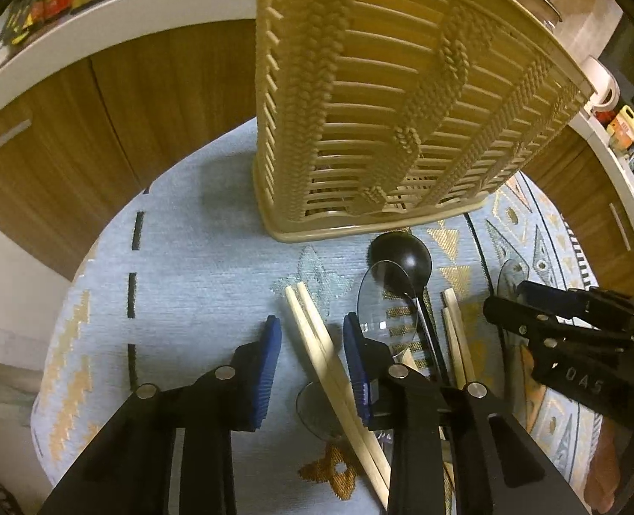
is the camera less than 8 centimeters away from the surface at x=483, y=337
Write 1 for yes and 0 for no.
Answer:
0
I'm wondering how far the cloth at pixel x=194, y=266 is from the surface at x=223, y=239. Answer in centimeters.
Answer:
2.3 centimeters
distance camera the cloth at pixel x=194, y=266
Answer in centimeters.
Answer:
13.5 centimeters
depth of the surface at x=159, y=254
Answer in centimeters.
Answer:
13.4 centimeters
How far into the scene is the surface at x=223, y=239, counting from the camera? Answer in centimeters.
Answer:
14.4 centimeters
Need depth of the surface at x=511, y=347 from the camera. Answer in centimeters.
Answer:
14.6 centimeters
